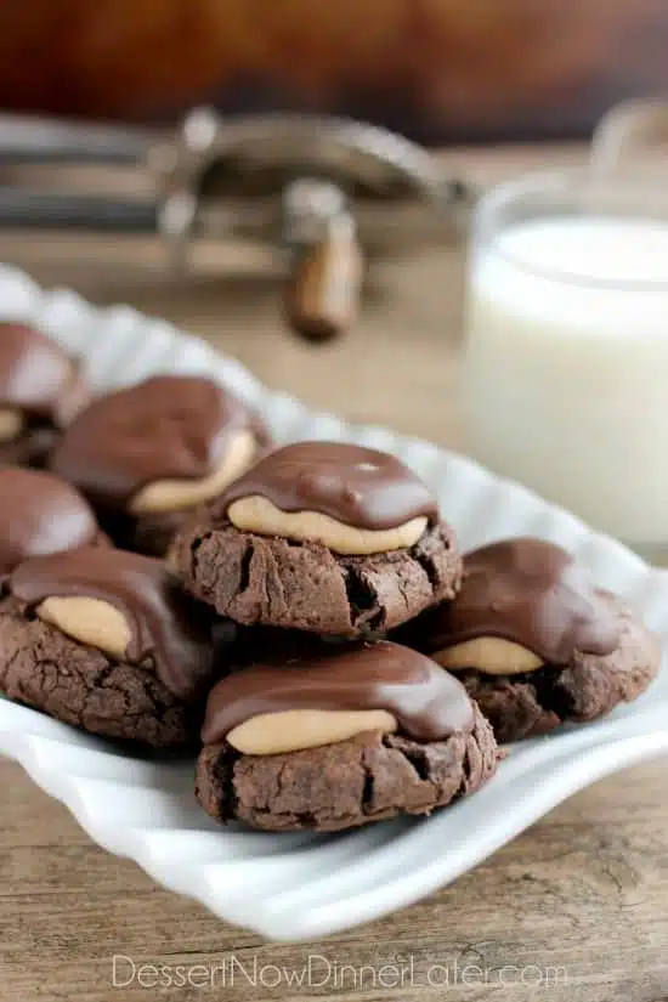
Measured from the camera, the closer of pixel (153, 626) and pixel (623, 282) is pixel (153, 626).
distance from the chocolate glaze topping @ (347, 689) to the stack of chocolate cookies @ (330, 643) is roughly 2.6 cm
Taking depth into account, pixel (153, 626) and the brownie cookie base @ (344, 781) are 6.5 cm apart.
